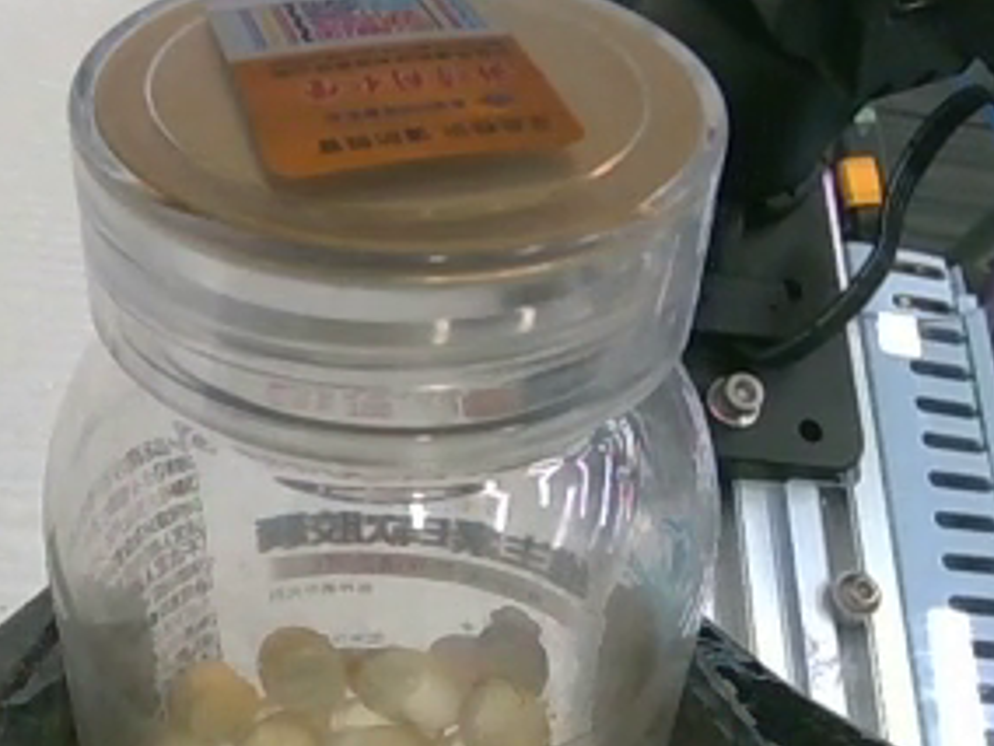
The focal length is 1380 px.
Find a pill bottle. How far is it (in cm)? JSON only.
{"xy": [386, 481], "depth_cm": 8.2}
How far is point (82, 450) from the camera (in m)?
0.096
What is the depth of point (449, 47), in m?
0.084
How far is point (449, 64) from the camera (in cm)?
8.2
